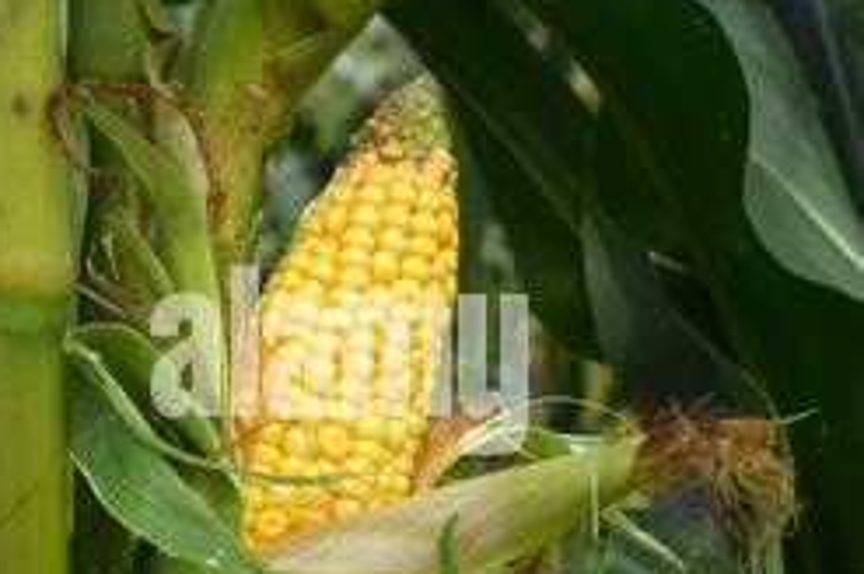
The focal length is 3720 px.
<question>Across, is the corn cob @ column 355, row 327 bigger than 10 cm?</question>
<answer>No</answer>
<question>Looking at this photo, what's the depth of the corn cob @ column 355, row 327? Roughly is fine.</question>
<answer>The depth is 91 cm.</answer>
